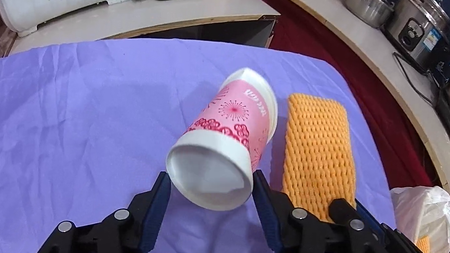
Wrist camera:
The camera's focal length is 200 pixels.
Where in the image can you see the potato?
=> not visible
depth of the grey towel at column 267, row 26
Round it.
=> no grey towel visible
Give a pixel on the purple cloth, and its distance along the optical axis in metres.
=> column 61, row 122, 0.18m
